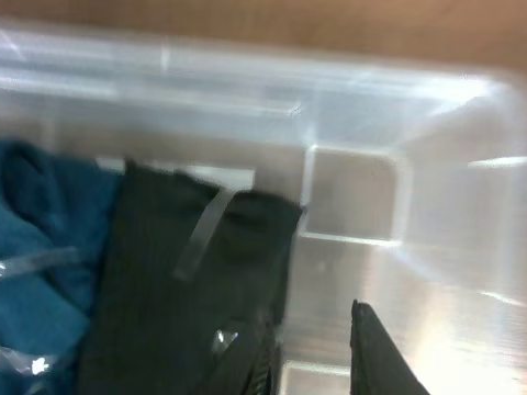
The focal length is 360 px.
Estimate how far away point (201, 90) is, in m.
0.248
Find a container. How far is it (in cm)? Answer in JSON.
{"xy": [406, 146], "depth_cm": 27.2}
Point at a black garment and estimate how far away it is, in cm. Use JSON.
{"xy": [165, 307], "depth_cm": 21.6}
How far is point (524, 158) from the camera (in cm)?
27.1
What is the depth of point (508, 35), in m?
0.270
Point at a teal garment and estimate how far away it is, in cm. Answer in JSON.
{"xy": [31, 198], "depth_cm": 19.3}
